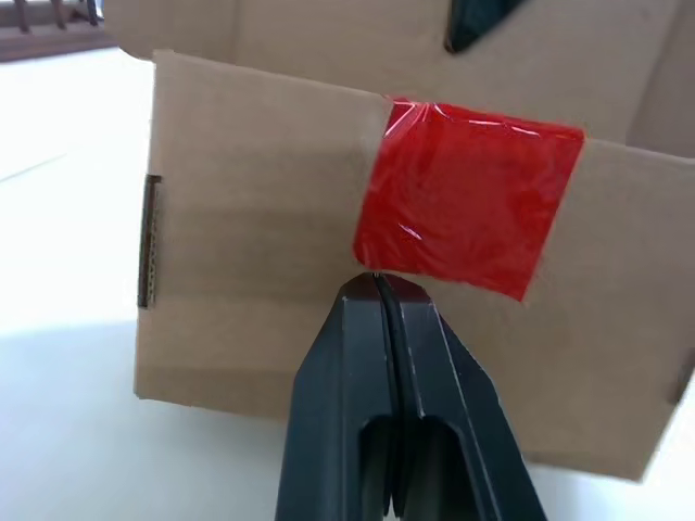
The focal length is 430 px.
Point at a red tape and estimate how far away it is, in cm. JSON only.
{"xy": [467, 206], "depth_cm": 9.4}
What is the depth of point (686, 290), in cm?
9.7
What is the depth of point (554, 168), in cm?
9.1
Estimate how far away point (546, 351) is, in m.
0.099
